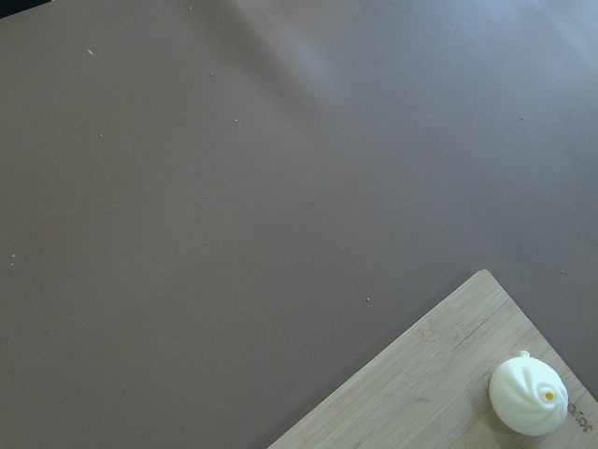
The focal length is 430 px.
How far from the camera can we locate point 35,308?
1.121 ft

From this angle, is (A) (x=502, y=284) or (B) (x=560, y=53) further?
(B) (x=560, y=53)

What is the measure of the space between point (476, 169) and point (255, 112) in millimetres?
232

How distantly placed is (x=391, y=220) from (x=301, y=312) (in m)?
0.125

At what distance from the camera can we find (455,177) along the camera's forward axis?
0.441 meters

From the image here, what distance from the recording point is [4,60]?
407 millimetres

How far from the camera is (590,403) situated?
1.216 feet

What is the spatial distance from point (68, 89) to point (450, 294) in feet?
1.307

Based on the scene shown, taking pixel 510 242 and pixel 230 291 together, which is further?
pixel 510 242

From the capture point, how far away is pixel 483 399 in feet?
1.167

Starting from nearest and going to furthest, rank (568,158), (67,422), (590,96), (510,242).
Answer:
(67,422)
(510,242)
(568,158)
(590,96)

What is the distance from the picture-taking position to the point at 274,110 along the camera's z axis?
0.433m

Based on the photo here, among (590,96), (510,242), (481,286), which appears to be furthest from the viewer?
(590,96)

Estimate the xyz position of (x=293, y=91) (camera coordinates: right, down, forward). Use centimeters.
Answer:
(-0.6, -13.9, 44.4)

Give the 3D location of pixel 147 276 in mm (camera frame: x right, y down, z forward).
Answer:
(-127, 41, 363)

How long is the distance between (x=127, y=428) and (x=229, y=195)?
204mm

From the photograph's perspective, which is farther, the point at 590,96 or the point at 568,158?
the point at 590,96

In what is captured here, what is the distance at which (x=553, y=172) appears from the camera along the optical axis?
46.1cm

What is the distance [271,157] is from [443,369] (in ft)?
0.793

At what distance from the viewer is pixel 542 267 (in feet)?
1.383

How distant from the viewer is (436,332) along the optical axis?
369 millimetres

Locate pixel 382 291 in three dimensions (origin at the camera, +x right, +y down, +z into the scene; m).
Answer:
(0.075, 0.058, 0.390)

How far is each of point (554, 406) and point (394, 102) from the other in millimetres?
312
